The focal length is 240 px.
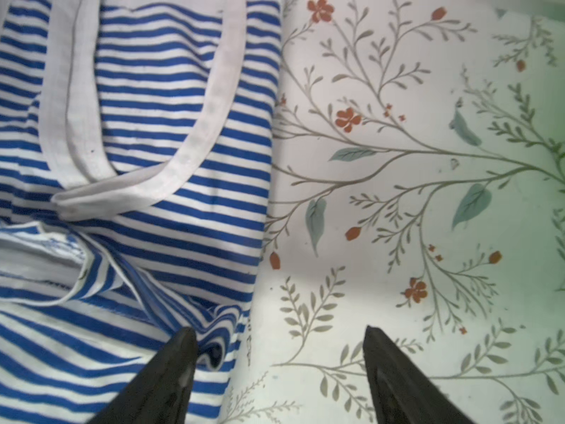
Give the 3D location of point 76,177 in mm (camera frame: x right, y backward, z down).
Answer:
(-129, -147, -20)

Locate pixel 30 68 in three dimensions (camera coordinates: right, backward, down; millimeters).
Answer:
(-173, -158, -92)

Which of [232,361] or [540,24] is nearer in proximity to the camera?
[232,361]

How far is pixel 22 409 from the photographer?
12.1cm

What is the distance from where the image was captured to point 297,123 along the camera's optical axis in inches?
6.02

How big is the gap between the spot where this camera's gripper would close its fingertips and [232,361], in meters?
0.048

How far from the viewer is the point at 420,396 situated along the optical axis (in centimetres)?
6.3

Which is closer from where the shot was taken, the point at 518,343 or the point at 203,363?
the point at 203,363

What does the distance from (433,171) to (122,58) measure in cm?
21.6

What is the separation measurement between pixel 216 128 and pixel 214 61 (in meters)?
0.045

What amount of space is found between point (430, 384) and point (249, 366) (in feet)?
0.338

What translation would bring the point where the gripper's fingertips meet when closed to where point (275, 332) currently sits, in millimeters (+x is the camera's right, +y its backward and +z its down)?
(-2, -46, 18)

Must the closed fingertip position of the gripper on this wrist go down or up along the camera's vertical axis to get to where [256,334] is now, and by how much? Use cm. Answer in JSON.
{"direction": "down", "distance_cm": 2.0}

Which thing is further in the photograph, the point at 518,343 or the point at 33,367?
the point at 518,343

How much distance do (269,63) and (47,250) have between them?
6.20 inches

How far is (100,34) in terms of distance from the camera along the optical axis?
0.161 meters

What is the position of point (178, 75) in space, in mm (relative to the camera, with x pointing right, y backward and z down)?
(-68, -154, -84)

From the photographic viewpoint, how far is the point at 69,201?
5.38 inches

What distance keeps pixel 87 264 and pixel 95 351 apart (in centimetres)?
4.6

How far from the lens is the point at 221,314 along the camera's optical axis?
13.1 cm

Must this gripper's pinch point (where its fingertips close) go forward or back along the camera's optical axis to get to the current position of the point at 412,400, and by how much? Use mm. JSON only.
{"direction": "back", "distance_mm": 32}

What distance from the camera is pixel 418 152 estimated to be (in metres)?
0.150

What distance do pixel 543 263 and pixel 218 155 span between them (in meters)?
0.204

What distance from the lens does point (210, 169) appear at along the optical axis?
14.4 centimetres

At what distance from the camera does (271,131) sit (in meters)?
0.149
